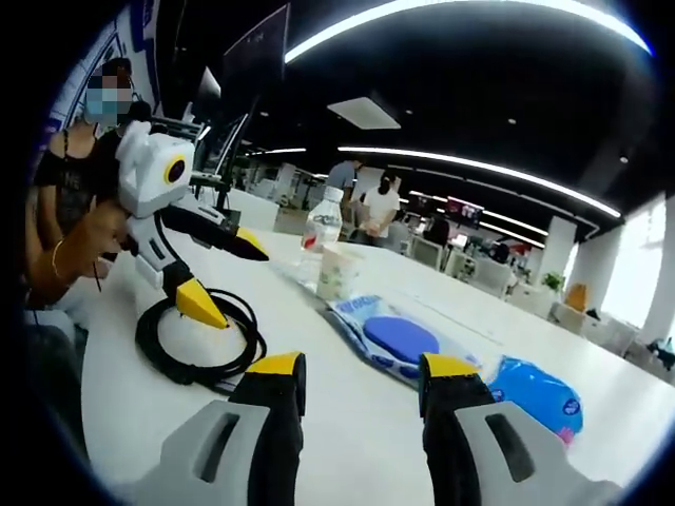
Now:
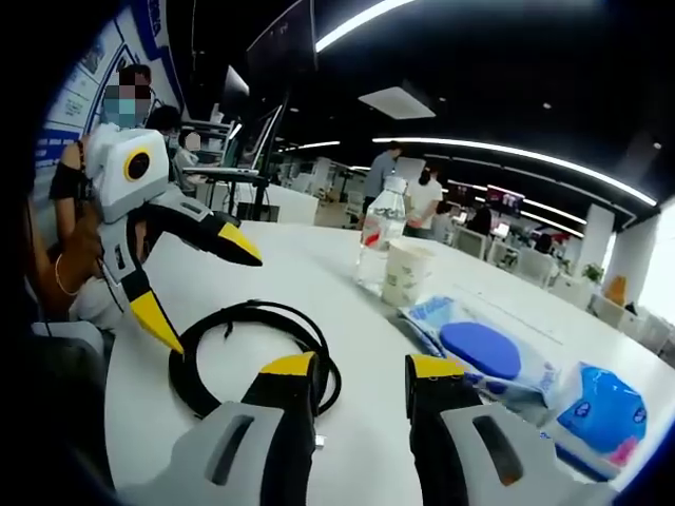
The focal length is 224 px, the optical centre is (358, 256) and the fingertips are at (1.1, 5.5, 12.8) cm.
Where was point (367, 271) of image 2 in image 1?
[305, 271]
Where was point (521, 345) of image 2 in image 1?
[443, 338]
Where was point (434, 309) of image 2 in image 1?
[362, 305]
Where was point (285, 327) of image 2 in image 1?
[228, 310]
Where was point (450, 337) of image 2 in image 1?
[372, 329]
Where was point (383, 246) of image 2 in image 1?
[318, 248]
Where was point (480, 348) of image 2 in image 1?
[399, 339]
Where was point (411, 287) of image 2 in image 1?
[341, 285]
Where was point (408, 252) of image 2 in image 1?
[338, 254]
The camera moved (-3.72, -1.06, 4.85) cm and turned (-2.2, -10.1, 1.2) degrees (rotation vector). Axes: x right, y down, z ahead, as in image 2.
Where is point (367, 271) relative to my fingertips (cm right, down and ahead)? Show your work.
In image 1: (305, 271)
Lens distortion: too large to triangulate
Estimated depth ≈ 35.4 cm
Right of the camera = (x - centre x) * depth / focal length = (367 - 358) * 35.4 / 224 = 1.4 cm
Down from the camera = (y - centre y) * depth / focal length = (271 - 256) * 35.4 / 224 = 2.4 cm
Offset = (right, down, depth) - fingertips = (1.4, 2.4, 35.4) - (1.1, 5.5, 12.8) = (0.3, -3.1, 22.6) cm
Between the fingers? no
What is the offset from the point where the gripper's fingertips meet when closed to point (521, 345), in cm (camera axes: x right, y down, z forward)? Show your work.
In image 1: (443, 338)
Lens distortion: too large to triangulate
Estimated depth ≈ 21.1 cm
Right of the camera ≈ 20.6 cm
Down from the camera ≈ 11.2 cm
Offset = (right, down, depth) - fingertips = (20.6, 11.2, 21.1) - (1.1, 5.5, 12.8) = (19.5, 5.7, 8.3) cm
Between the fingers? no
